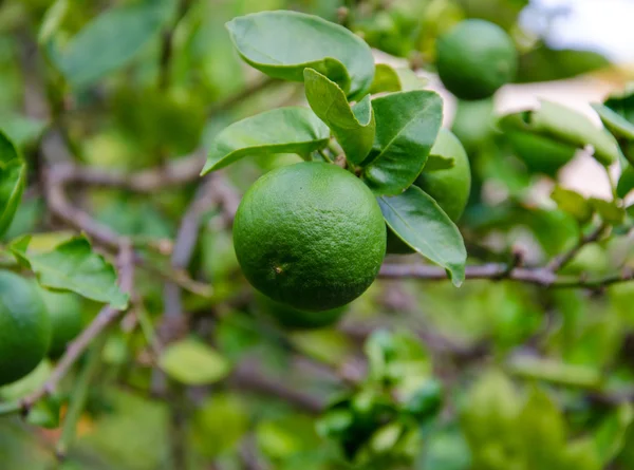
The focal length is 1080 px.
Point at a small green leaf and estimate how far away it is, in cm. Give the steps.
Position in the image: (303, 49)
Endpoints: (227, 27), (373, 68)
Span in pixels = sqrt((373 - 227)^2 + (68 - 27)^2) = 152 px
True span ≈ 5.1 cm
Distance from the camera = focal length * true span / span in pixels = 1080 * 5.1 / 152 = 36.2 cm
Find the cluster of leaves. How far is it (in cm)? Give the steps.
Position in the image: (355, 128)
Endpoints: (237, 18), (465, 250)
Span in pixels = sqrt((465 - 237)^2 + (250 - 18)^2) = 325 px
True span ≈ 10.8 cm
Distance from the camera = focal length * true span / span in pixels = 1080 * 10.8 / 325 = 35.9 cm
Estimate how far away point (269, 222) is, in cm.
33.6
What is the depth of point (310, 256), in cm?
33.6
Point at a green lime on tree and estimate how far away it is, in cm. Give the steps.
Position in the image: (310, 236)
Endpoints: (239, 207), (379, 265)
Span in pixels = sqrt((379 - 239)^2 + (265 - 207)^2) = 152 px
True span ≈ 4.8 cm
Distance from the camera = focal length * true span / span in pixels = 1080 * 4.8 / 152 = 34.1 cm
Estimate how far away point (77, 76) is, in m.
0.57
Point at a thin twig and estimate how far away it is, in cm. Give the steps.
Position in the image: (506, 274)
Endpoints: (379, 271), (633, 278)
Span in pixels = sqrt((633 - 379)^2 + (278 - 271)^2) = 254 px
True span ≈ 10.1 cm
Distance from the camera = focal length * true span / span in pixels = 1080 * 10.1 / 254 = 42.9 cm
